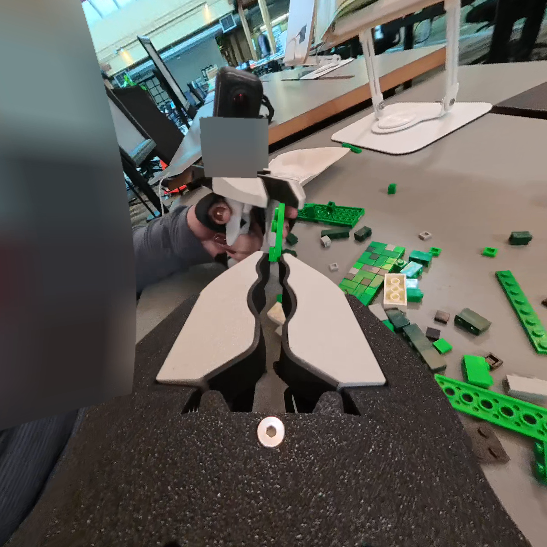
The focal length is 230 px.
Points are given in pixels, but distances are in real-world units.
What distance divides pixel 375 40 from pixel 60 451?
5.03 m

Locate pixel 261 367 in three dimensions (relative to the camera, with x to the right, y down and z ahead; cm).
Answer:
(-0.4, 3.2, 7.9)

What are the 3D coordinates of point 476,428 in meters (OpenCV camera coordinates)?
(0.107, 0.082, 0.121)

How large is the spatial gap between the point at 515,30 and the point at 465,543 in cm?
290.8

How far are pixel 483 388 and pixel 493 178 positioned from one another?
235 mm

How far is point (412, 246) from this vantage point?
224 millimetres

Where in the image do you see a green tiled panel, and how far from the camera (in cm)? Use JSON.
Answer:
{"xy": [373, 266], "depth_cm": 21.6}

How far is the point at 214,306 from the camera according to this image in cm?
8.8

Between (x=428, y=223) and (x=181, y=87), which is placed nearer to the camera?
(x=428, y=223)

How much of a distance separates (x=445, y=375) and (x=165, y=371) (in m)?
0.16

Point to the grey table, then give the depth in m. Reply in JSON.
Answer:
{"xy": [444, 189], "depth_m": 0.262}

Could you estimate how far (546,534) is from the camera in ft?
0.31

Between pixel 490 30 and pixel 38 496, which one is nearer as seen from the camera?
pixel 38 496

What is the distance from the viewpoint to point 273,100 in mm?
840

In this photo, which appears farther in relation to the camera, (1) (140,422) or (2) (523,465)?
(2) (523,465)

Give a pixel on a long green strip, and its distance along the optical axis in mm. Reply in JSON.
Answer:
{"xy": [521, 310], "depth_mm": 151}

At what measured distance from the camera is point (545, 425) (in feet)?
0.37

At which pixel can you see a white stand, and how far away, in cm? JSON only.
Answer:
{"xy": [414, 124], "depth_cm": 39.5}

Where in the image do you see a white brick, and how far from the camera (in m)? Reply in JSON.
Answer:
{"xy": [394, 288], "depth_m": 0.187}

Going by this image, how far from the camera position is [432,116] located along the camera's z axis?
38.7 cm

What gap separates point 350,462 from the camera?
4.5 cm

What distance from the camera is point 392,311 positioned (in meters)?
0.18
